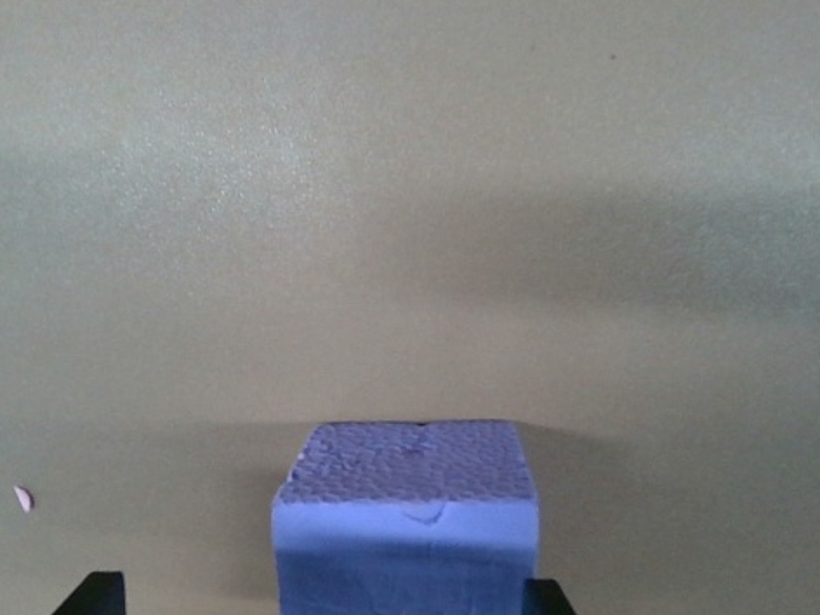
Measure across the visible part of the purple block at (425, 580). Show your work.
Actual span ≈ 5.5 cm
Endpoints: (278, 580), (523, 580)
Apparent span = 523 - 278 = 245 px
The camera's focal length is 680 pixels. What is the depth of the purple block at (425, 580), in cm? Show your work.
Depth = focal length · actual span / apparent span = 680 · 5.5 / 245 = 15.3 cm
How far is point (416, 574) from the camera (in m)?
0.149
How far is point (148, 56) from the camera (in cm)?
18.5
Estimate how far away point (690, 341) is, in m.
0.187
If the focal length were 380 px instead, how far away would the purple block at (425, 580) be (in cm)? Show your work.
Depth = focal length · actual span / apparent span = 380 · 5.5 / 245 = 8.5 cm
